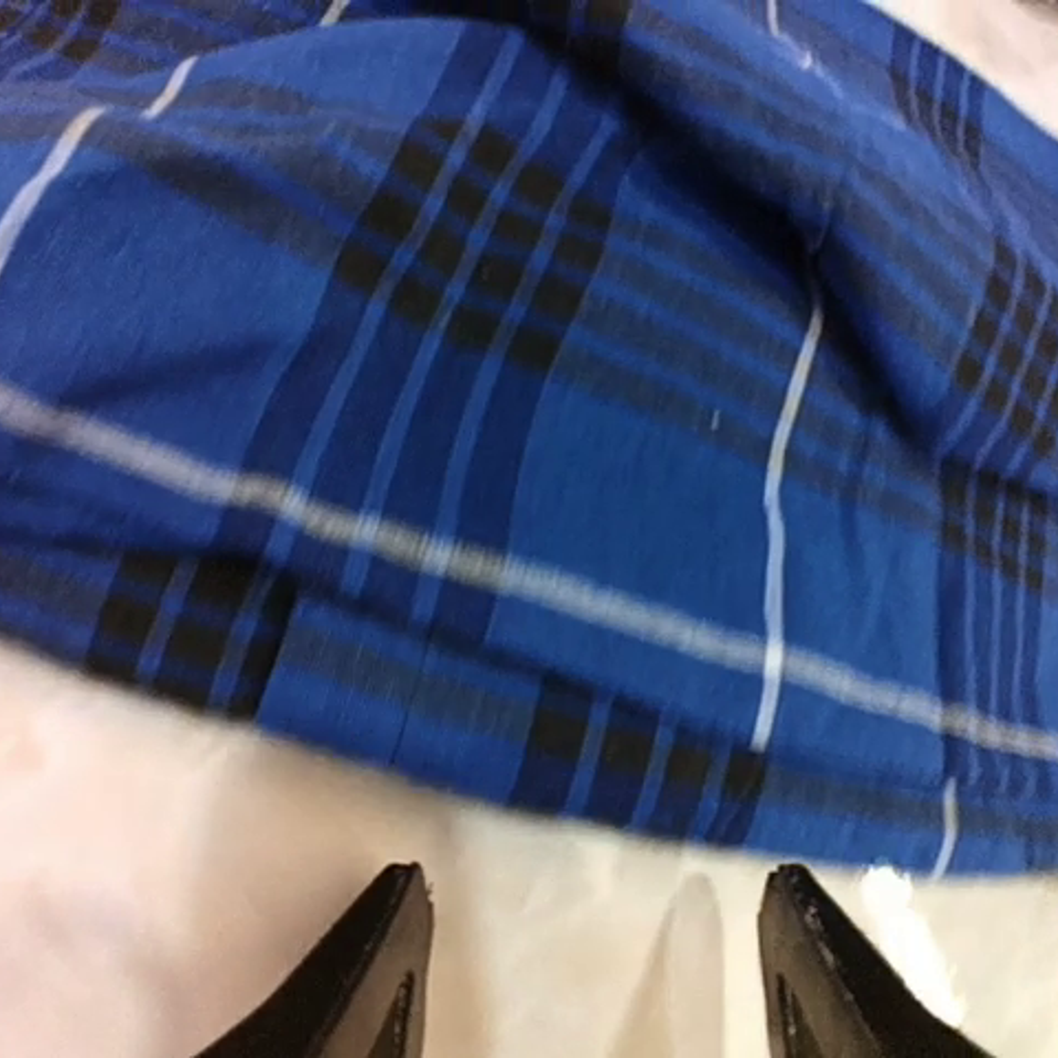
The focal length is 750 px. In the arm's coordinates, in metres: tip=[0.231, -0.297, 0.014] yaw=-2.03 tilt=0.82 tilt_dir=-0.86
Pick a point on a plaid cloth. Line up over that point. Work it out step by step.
Plaid cloth: at (624, 413)
Going straight down, the gripper lands at: (559, 888)
Offset right in the image ≈ 0.006 m
Offset up in the image ≈ 0.074 m
Image right, in the arm's axes = (cos(yaw), sin(yaw)) = (cos(-2.03), sin(-2.03)) = (-0.443, -0.896)
Image up, in the arm's axes = (-sin(yaw), cos(yaw)) = (0.896, -0.443)
Move = offset right · image right + offset up · image up = 0.006 · (-0.443, -0.896) + 0.074 · (0.896, -0.443) = (0.064, -0.038) m
Target = tip + move = (0.231, -0.297) + (0.064, -0.038) = (0.295, -0.335) m
Length of the move = √(0.064² + (-0.038)²) = 0.074 m
Lined up before moving (within 0.02 m)? 0.074 ≥ 0.02, so no
